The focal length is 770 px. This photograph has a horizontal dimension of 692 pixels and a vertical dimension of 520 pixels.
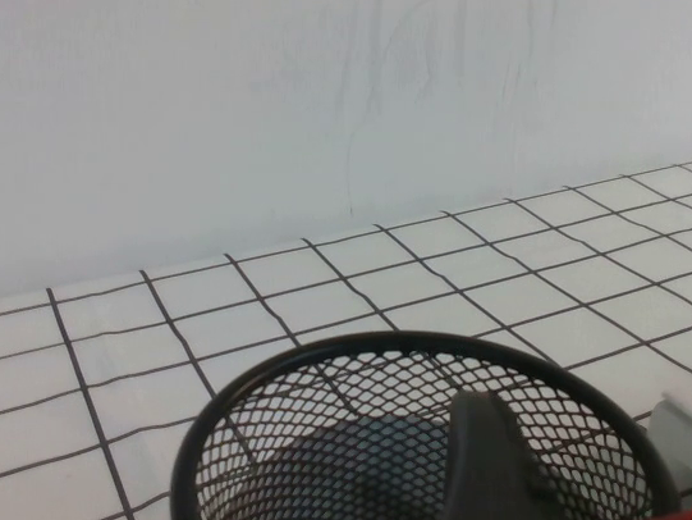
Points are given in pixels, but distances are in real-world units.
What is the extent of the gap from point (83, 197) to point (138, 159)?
35 mm

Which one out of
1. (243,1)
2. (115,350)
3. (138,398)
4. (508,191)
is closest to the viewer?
(138,398)

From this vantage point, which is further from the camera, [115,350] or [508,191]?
[508,191]

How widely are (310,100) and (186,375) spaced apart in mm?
174

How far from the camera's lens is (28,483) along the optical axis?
285 mm

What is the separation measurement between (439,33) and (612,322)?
0.620 ft

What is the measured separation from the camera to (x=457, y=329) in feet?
1.235

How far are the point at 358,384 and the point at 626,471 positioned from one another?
0.062 m

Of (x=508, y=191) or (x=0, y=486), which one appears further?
(x=508, y=191)

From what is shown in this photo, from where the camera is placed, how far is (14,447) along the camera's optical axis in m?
0.303

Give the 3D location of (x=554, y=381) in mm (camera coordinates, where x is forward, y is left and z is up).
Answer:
(174, -46, -27)

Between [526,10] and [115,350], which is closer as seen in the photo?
[115,350]

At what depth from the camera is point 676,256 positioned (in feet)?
1.457

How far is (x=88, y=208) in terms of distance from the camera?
40.7cm

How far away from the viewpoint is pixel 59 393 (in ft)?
1.096

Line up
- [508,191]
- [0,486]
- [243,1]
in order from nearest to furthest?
[0,486] < [243,1] < [508,191]

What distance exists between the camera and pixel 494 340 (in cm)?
36.9

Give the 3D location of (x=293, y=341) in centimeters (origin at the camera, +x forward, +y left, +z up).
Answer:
(37.1, 2.5, -3.9)

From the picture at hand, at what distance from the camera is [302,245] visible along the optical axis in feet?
1.517

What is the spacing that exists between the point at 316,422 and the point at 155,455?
0.450 feet

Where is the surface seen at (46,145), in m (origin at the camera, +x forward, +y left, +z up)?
(0.385, 0.148, 0.057)

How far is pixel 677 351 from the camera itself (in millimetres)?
359

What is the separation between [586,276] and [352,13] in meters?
0.190
